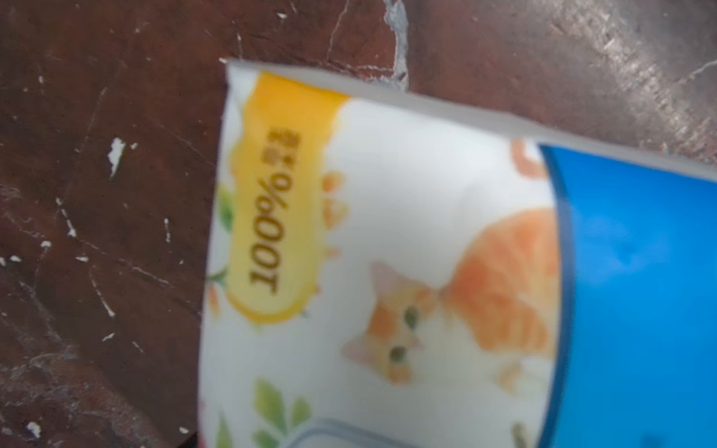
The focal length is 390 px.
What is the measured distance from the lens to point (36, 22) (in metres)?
0.15

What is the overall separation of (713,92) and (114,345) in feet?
0.70

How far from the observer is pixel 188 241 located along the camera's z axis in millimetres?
147

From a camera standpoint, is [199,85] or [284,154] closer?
[284,154]

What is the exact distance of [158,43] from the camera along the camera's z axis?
0.449 ft

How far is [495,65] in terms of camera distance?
0.352 ft

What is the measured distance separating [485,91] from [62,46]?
0.450 feet

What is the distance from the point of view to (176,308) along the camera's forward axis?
154 mm

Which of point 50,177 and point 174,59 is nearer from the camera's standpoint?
point 174,59

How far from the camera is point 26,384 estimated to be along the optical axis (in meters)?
0.18

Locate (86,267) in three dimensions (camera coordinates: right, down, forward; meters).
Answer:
(-0.094, 0.014, 0.161)

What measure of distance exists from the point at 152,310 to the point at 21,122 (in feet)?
0.24

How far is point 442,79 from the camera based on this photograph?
113 mm

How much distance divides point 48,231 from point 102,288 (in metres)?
0.03

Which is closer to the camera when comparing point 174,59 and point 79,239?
point 174,59

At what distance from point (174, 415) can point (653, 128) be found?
7.43 inches

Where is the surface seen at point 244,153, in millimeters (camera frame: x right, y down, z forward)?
(-14, -9, 55)

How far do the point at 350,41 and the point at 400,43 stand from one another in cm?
1.5

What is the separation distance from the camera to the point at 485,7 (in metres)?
0.11

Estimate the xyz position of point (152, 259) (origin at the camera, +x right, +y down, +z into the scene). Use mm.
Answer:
(-69, 11, 153)

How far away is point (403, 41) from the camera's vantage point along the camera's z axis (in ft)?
0.37

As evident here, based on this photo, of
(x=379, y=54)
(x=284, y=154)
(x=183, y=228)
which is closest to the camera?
(x=284, y=154)

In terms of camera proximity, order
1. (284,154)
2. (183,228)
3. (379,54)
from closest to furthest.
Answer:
(284,154), (379,54), (183,228)
